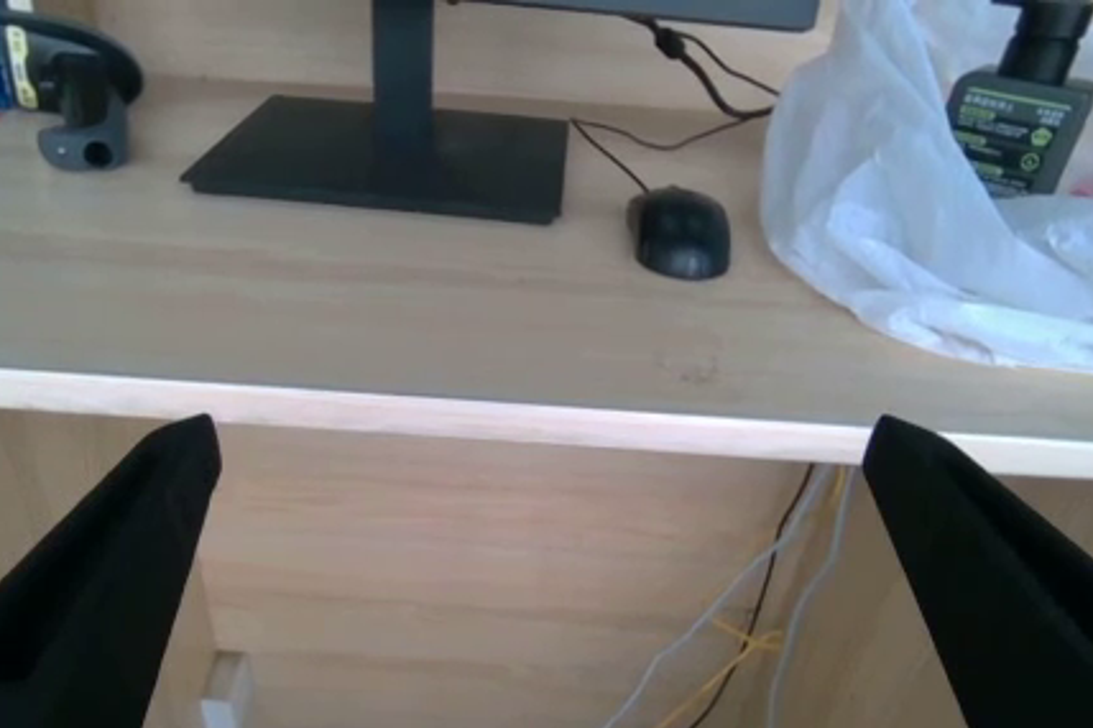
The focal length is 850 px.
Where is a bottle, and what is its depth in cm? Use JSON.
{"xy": [1017, 111], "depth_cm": 43.3}
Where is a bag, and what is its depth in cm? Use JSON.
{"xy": [1068, 282], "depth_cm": 36.5}
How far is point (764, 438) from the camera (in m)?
0.340
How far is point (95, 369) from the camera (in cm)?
33.8
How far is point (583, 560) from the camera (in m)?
1.022
